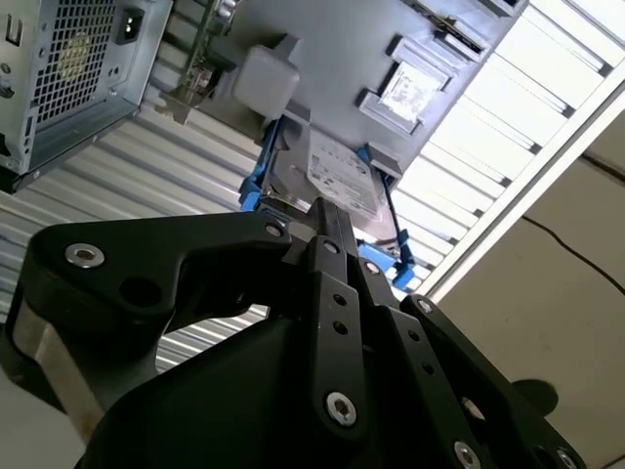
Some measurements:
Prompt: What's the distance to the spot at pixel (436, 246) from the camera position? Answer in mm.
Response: 421 millimetres

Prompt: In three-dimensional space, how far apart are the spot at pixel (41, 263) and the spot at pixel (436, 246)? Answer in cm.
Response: 40.0 centimetres

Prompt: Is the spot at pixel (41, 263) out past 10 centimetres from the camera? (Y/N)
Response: N

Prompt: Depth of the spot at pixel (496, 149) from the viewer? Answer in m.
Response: 0.362 metres

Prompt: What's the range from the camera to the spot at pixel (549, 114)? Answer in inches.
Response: 13.6 inches

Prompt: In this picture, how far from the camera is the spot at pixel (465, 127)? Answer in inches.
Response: 13.8 inches

